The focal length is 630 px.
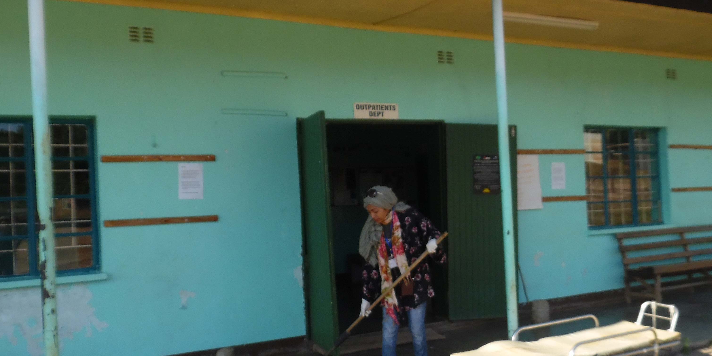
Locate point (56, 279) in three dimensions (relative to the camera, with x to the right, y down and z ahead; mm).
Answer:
(-2422, 819, 5078)

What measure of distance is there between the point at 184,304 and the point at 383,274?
6.45ft

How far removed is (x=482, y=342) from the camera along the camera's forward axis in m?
6.33

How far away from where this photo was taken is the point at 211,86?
234 inches

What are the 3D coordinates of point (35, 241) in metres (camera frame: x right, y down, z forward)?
(-2.71, 0.54, 5.30)

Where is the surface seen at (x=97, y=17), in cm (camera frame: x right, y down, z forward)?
(-227, -141, 552)

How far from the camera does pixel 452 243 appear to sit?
6.85m

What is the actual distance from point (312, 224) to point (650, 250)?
16.7 feet

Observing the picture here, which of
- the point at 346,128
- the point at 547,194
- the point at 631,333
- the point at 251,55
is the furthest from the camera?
the point at 346,128

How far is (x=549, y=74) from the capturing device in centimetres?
791

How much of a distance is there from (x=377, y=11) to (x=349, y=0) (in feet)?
1.51

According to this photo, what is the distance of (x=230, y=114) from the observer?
6.02 m

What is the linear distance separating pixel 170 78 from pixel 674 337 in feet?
15.8

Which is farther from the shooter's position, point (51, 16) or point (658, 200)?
point (658, 200)

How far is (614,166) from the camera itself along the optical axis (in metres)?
8.61

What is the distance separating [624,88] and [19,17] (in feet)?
23.6

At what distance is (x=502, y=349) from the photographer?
474 centimetres

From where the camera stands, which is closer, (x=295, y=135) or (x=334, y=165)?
(x=295, y=135)

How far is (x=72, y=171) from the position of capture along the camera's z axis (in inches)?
218

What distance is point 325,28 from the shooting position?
6.53 m

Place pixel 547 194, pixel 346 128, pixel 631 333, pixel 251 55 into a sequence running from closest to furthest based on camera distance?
pixel 631 333
pixel 251 55
pixel 547 194
pixel 346 128

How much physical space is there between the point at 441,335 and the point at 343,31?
11.0 ft

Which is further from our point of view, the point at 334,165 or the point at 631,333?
the point at 334,165
